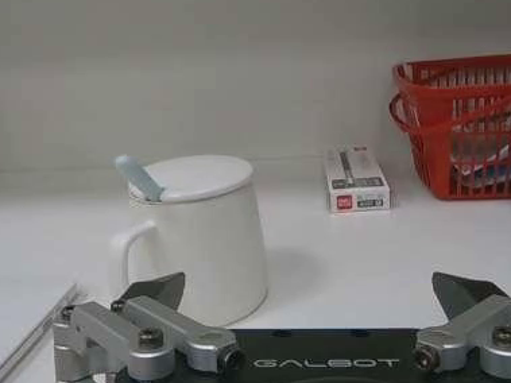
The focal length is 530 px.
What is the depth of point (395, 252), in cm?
43.0
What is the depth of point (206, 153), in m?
0.698
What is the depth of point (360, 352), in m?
0.129
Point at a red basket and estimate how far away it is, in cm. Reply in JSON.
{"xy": [473, 112], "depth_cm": 46.6}
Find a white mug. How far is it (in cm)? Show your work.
Position in the image: (201, 231)
Edges: (111, 241), (262, 241)
Size in the image = 262 - 111 = 151 px
Physical size ≈ 10.0 cm
Depth = focal length · physical size / size in the image = 530 · 10.0 / 151 = 35.1 cm
